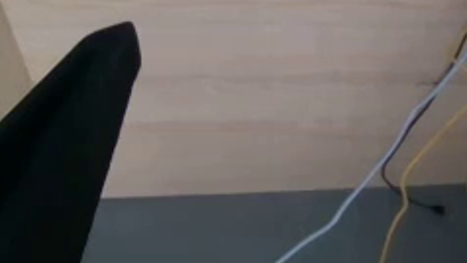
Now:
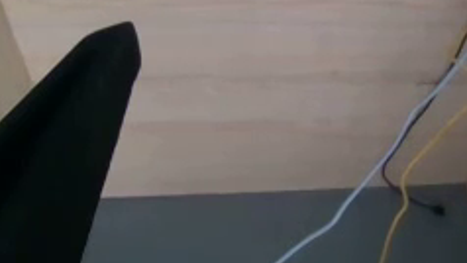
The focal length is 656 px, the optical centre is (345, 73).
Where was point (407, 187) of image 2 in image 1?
[406, 187]
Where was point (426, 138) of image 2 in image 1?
[426, 138]
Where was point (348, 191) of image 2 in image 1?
[348, 191]
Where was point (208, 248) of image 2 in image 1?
[208, 248]
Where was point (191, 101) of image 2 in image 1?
[191, 101]
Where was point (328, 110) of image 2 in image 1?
[328, 111]
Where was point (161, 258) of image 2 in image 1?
[161, 258]
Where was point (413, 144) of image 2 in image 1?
[412, 144]
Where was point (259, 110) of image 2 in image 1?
[259, 111]
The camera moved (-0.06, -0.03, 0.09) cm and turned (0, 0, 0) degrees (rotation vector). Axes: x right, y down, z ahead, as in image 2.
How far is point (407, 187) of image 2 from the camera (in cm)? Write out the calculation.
In image 1: (406, 187)
Lens distortion: small
Without the rotation = (406, 187) rotated by (0, 0, 0) degrees = (406, 187)
Disparity in x = 406 − 407 = -1 px, too small to triangulate
Depth ≈ 124.7 cm
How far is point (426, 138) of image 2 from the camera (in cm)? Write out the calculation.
In image 1: (426, 138)
Lens distortion: small
Without the rotation = (426, 138) rotated by (0, 0, 0) degrees = (426, 138)
Disparity in x = 426 − 426 = 0 px, too small to triangulate
Depth ≈ 114.5 cm
